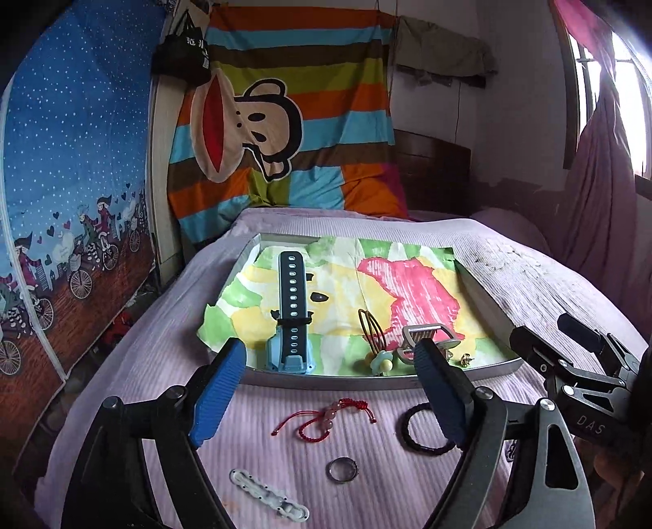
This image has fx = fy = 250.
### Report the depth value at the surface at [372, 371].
21.2 centimeters

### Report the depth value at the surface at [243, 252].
31.5 centimeters

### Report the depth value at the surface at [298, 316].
17.3 centimeters

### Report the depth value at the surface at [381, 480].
12.8 centimeters

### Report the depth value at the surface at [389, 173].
135.0 centimeters

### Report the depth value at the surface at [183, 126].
97.6 centimeters

